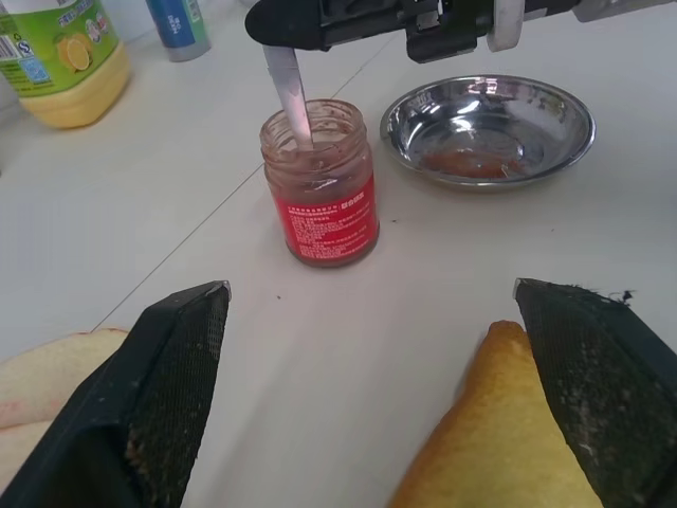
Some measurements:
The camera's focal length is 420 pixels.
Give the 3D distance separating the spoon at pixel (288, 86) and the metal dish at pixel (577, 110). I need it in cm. 21.5 centimetres
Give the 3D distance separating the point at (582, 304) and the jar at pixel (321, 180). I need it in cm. 14.4 centimetres
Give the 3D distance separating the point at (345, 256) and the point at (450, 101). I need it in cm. 17.1 centimetres
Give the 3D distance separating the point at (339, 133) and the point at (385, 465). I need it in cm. 15.3 centimetres
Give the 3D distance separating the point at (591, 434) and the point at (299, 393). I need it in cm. 15.2 centimetres
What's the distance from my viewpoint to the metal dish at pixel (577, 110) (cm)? 28.5 centimetres
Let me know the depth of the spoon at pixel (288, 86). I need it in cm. 18.3 centimetres
